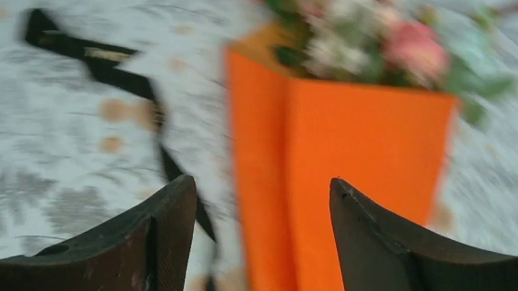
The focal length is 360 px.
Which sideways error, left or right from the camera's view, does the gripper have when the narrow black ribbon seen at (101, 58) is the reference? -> right
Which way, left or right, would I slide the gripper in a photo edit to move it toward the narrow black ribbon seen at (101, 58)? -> left
